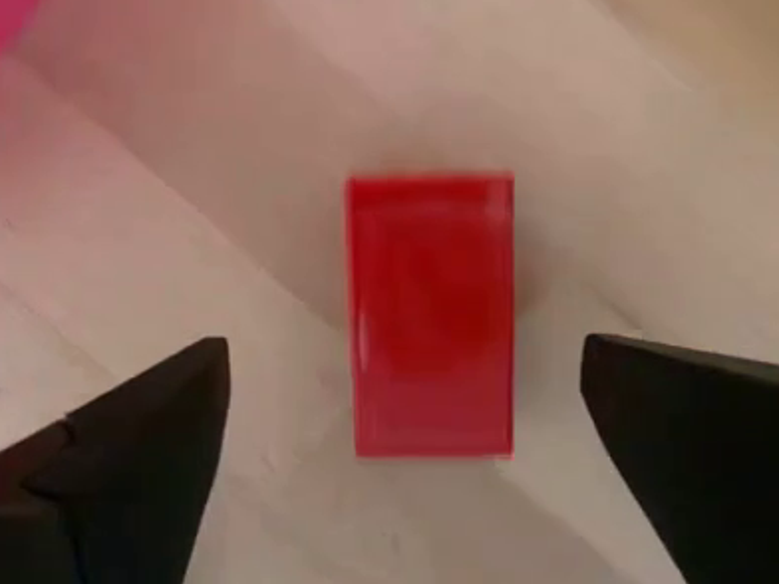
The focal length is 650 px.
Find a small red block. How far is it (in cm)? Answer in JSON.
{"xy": [430, 314], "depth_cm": 13.5}
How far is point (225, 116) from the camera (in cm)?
14.7
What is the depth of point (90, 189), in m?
0.153
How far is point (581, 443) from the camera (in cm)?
15.2
